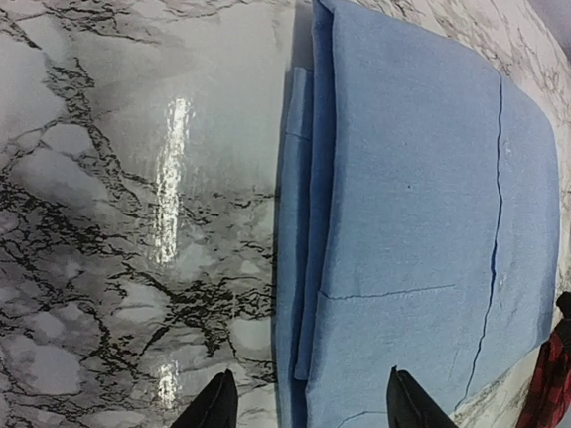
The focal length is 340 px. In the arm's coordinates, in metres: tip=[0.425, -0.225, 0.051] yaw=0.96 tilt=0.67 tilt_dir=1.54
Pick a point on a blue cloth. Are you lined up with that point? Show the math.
Blue cloth: pixel (418, 211)
Where the gripper would land if it went straight down: (253, 339)
Offset right in the image ≈ 0.067 m
Offset up in the image ≈ 0.051 m
Image right, in the arm's axes = (cos(yaw), sin(yaw)) = (cos(0.96), sin(0.96)) = (0.574, 0.819)
Image up, in the arm's axes = (-sin(yaw), cos(yaw)) = (-0.819, 0.574)
Move = offset right × image right + offset up × image up = 0.067 × (0.574, 0.819) + 0.051 × (-0.819, 0.574) = (-0.003, 0.084) m
Target = tip + move = (0.425, -0.225) + (-0.003, 0.084) = (0.422, -0.141) m
Distance to move = √((-0.003)² + 0.084²) = 0.084 m
Lined up (within 0.02 m)? 0.084 ≥ 0.02, so no
